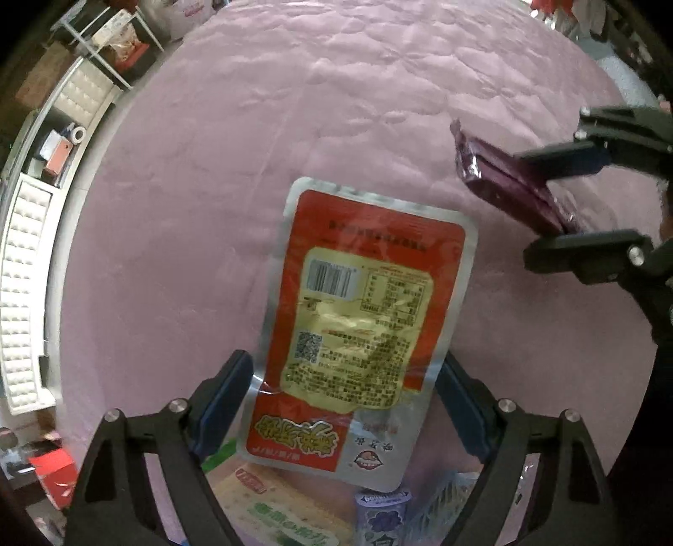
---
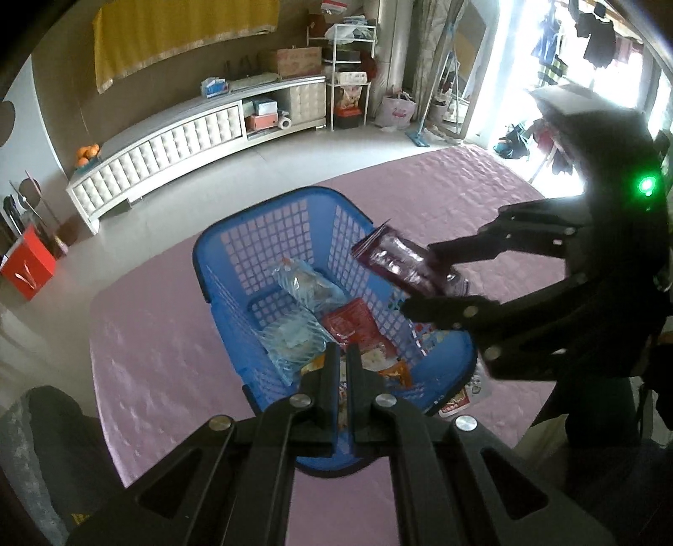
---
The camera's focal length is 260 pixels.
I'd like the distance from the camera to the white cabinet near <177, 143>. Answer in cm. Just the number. 101.0
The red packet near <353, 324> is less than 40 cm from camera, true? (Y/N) Y.
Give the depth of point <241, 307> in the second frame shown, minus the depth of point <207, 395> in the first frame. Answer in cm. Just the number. 24.0
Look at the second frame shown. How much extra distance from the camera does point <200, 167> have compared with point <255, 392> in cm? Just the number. 108.4
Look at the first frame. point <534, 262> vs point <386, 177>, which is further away point <386, 177>
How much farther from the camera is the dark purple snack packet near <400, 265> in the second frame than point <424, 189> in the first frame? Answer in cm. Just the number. 5.2
